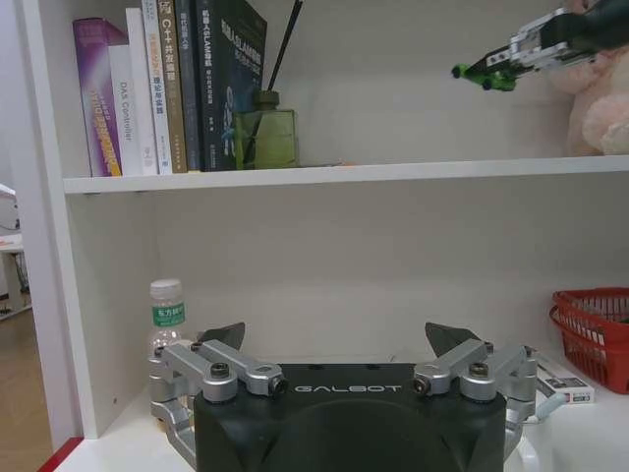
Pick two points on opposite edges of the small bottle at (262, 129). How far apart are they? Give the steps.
True size ≈ 8.8 cm
Endpoints: (235, 131), (295, 128)
Size in pixels = √((295 − 235)² + (131 − 128)²) = 60 px
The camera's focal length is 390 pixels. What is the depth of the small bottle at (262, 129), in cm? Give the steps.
Depth = focal length × true size / size in pixels = 390 × 8.8 / 60 = 57.2 cm
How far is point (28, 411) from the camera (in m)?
1.96
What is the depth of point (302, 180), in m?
0.46
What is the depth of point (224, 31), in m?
0.52
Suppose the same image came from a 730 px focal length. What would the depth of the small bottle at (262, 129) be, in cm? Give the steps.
Depth = focal length × true size / size in pixels = 730 × 8.8 / 60 = 107.1 cm
